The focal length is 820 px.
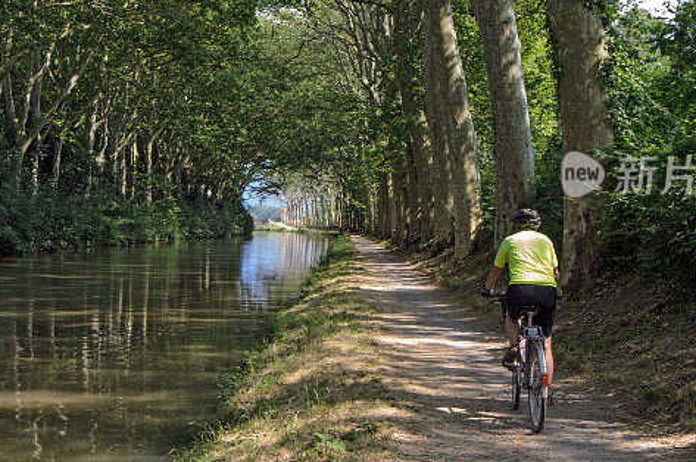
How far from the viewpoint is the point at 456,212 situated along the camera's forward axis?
2057 centimetres

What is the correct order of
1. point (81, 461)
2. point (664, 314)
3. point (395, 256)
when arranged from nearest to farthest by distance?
point (81, 461)
point (664, 314)
point (395, 256)

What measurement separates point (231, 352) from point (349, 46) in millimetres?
31253

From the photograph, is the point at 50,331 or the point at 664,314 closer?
the point at 664,314

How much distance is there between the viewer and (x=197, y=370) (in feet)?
36.9

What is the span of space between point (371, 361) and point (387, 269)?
16.0 metres

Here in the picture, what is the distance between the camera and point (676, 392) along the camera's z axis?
789 centimetres

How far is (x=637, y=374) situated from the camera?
8900 millimetres

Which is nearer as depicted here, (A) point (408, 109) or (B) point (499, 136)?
(B) point (499, 136)

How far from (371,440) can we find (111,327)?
30.0 ft

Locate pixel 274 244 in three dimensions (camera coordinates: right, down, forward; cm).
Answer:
(-633, 117, 7069)

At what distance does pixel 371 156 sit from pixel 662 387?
34085mm

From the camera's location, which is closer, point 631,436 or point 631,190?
point 631,436

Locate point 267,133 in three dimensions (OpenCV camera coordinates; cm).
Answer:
(-562, -680, 5668)

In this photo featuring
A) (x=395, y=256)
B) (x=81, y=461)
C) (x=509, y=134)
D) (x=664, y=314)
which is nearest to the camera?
(x=81, y=461)

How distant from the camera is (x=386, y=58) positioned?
1214 inches

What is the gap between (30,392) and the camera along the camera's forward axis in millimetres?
9349

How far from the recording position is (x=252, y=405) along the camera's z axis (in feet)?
27.2

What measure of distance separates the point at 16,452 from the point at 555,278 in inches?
196

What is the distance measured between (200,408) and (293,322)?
187 inches

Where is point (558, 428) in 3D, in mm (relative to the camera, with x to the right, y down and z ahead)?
(1825, 1714, 7452)

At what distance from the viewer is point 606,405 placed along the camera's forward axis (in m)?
8.38

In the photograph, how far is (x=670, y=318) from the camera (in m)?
9.95
